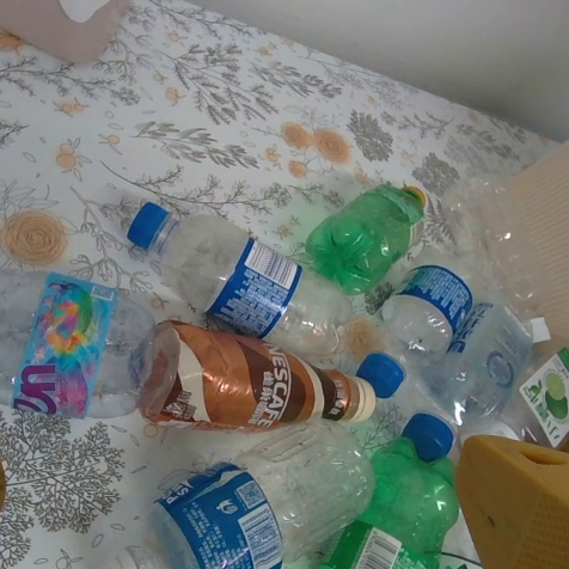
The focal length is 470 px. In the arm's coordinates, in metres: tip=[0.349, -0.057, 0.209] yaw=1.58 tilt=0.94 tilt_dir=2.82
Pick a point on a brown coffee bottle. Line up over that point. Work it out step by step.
Brown coffee bottle: pixel (255, 389)
Where the gripper would land: (85, 485)
Offset right in the picture: about 0.079 m
Offset up in the picture: about 0.049 m
Picture right, in the arm's axes = (cos(yaw), sin(yaw)) = (cos(1.58), sin(1.58)) = (-0.009, 1.000)
Picture up, in the arm's axes = (-sin(yaw), cos(yaw)) = (-1.000, -0.009)
Move = offset right * picture right + offset up * picture up = 0.079 * (-0.009, 1.000) + 0.049 * (-1.000, -0.009) = (-0.050, 0.079) m
New position = tip + move = (0.349, -0.057) + (-0.050, 0.079) = (0.299, 0.022) m
Distance to move = sqrt((-0.050)^2 + 0.079^2) = 0.093 m
Lined up to begin with (within 0.02 m)? 0.093 >= 0.02, so no
